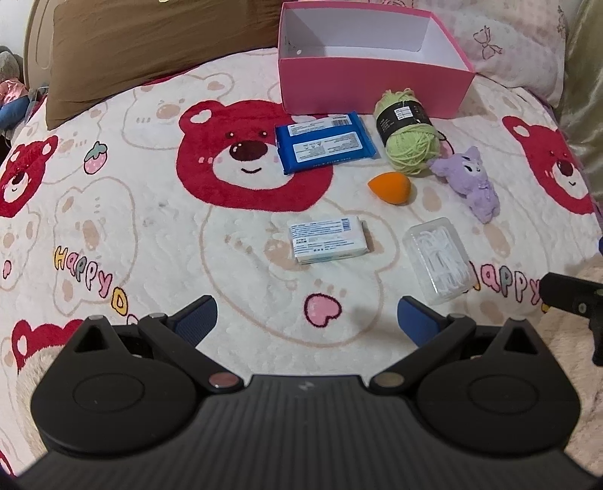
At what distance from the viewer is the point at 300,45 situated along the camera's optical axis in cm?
47.2

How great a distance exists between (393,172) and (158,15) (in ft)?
1.773

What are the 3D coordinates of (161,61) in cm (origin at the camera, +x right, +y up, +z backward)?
(-28.8, 34.3, -43.5)

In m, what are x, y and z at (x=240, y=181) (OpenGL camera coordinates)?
(-0.086, 0.068, -0.363)

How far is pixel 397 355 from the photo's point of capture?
0.265 m

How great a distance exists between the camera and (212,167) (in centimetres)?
37.5

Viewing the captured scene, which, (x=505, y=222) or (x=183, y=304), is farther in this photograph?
(x=505, y=222)

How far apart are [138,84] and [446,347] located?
2.138 feet

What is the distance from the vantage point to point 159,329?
80mm

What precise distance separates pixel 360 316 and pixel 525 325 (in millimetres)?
222

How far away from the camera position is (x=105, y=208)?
355mm

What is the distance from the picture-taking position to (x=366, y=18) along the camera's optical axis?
406 millimetres

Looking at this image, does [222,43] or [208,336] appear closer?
[208,336]

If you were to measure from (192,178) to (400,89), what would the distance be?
0.322 metres

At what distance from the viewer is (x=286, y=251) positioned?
0.319m

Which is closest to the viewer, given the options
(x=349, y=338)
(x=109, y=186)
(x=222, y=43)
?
(x=349, y=338)

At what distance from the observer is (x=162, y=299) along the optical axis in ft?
0.962

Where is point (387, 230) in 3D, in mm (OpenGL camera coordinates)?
(100, 2, -330)

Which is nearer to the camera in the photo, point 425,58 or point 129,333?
point 129,333

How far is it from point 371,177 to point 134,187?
13.69 inches

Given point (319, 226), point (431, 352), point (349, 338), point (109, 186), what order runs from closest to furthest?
point (431, 352) → point (349, 338) → point (319, 226) → point (109, 186)

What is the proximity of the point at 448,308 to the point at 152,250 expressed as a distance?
368 millimetres

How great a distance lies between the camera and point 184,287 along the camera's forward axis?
30.2 cm
